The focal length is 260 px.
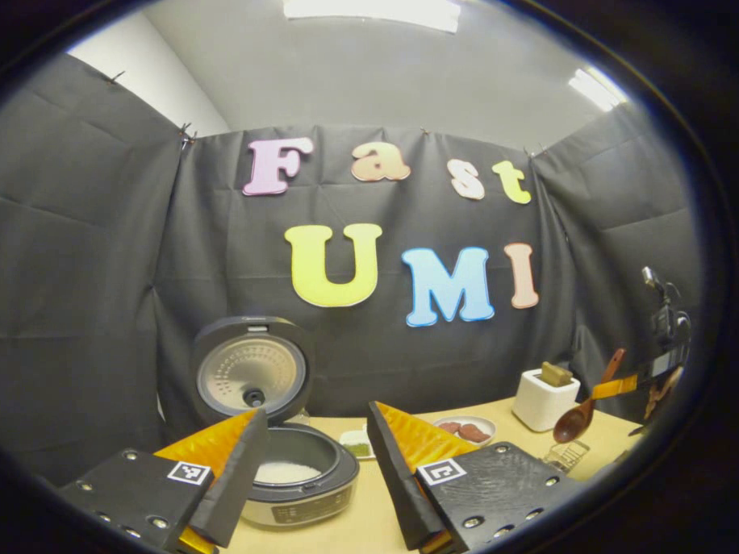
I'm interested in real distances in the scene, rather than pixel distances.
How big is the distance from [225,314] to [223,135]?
102.1cm

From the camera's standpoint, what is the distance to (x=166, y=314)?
2.478 ft

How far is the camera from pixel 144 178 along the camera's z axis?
66.8 cm

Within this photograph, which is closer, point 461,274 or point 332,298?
point 332,298

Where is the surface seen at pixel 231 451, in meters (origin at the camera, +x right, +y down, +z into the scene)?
(-0.059, 0.095, 0.082)

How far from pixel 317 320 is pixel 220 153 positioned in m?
0.991

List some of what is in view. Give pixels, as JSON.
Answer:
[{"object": "cooker", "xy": [294, 479]}, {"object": "holder", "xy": [544, 397]}, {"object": "spoon", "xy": [577, 415]}]

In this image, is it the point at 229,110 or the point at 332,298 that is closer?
the point at 332,298

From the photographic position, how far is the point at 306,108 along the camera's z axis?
6.903ft

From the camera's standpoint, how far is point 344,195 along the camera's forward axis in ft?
3.211

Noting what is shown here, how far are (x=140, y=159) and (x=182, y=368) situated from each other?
100.9cm

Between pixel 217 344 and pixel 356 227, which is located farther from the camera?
pixel 356 227

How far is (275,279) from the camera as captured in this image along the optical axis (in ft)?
2.843

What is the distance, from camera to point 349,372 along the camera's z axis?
0.861 metres

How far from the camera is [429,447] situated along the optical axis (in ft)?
0.315

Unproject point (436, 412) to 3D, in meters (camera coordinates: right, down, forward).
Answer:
(0.284, 0.577, 0.844)

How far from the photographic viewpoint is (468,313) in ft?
3.151

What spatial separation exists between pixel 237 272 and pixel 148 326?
1.426 feet
